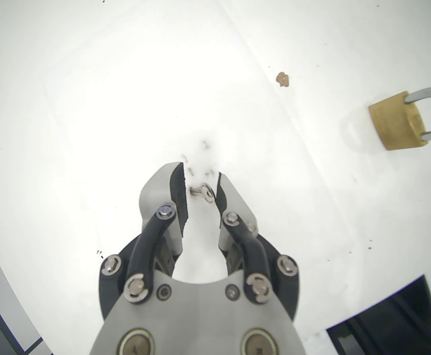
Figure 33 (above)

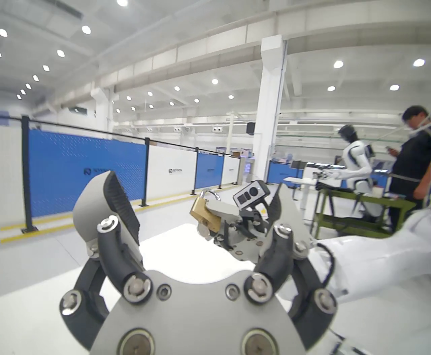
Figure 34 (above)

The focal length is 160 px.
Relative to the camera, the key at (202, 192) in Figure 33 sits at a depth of 148 mm.
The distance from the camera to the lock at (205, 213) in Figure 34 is 219 mm.
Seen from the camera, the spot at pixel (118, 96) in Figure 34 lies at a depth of 8501 mm.
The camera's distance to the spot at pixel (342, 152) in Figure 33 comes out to 141 mm.
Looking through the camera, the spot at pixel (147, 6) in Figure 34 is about 5158 mm away.
